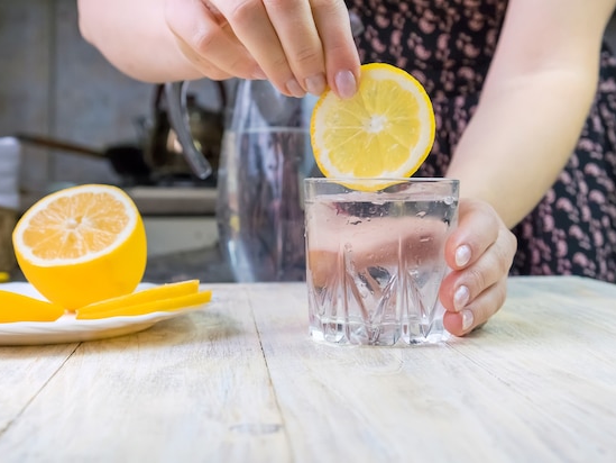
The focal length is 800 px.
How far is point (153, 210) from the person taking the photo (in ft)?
7.65

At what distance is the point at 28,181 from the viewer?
3051 mm

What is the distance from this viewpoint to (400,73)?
62 centimetres

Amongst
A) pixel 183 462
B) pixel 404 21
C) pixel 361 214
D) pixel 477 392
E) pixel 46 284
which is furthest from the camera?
pixel 404 21

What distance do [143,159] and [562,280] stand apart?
2.00 meters

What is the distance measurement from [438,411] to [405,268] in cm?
20

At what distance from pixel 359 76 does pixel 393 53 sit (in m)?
0.66

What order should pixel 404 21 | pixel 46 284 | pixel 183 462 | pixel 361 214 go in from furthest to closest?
pixel 404 21
pixel 46 284
pixel 361 214
pixel 183 462

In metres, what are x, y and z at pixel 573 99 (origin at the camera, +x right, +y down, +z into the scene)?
(0.32, -0.16, 0.97)

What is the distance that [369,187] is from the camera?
22.9 inches

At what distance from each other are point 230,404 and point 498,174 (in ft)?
1.80

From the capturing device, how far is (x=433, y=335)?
616 mm

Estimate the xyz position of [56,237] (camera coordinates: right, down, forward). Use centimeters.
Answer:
(-23, 1, 73)

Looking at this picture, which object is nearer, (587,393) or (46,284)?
(587,393)

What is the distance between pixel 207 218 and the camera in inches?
95.1

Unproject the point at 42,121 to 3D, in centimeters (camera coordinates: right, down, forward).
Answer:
(-101, -41, 303)

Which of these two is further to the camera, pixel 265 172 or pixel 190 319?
pixel 265 172

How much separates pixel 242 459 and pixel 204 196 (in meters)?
2.09

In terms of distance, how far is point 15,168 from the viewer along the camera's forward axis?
149cm

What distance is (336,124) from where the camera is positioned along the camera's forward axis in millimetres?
638

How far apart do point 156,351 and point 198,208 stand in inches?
72.3

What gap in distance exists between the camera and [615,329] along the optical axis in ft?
2.16

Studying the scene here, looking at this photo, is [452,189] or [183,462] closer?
[183,462]
